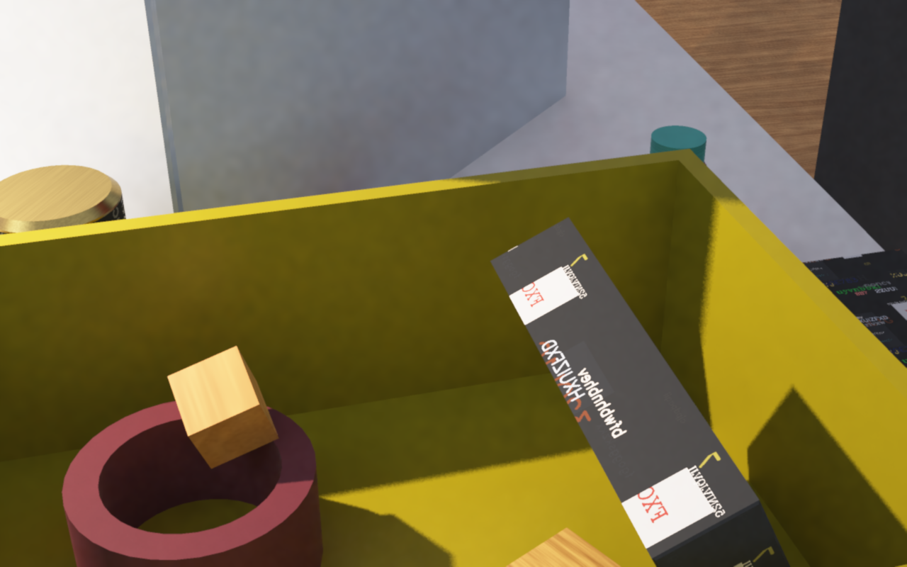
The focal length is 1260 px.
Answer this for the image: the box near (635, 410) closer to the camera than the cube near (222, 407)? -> yes
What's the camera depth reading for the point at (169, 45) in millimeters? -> The point at (169, 45) sits about 607 millimetres away.
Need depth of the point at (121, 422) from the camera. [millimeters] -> Somewhere near 560 millimetres.
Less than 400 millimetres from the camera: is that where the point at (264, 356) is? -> no
